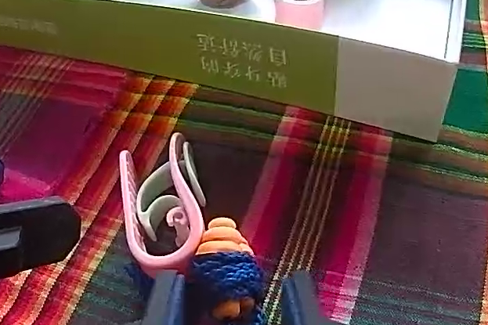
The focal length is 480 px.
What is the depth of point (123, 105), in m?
0.185
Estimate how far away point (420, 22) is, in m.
0.199
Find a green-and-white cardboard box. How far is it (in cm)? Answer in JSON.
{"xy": [381, 62], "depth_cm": 14.1}
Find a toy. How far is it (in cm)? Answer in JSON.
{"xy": [220, 267], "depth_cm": 11.8}
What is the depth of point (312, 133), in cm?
16.5
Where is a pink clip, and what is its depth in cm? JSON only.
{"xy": [185, 218], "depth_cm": 13.1}
